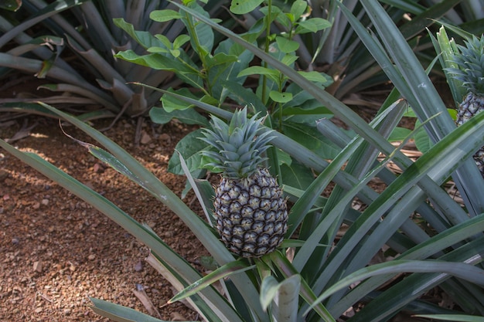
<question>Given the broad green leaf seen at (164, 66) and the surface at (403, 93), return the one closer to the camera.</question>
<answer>The surface at (403, 93).</answer>
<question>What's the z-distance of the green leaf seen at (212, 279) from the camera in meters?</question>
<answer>1.25 metres.</answer>
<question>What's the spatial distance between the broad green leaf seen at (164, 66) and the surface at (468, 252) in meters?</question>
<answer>0.74 metres.</answer>
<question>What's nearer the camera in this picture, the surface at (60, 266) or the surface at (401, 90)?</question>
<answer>The surface at (401, 90).</answer>
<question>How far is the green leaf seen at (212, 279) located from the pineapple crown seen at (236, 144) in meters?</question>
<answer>0.21 metres.</answer>
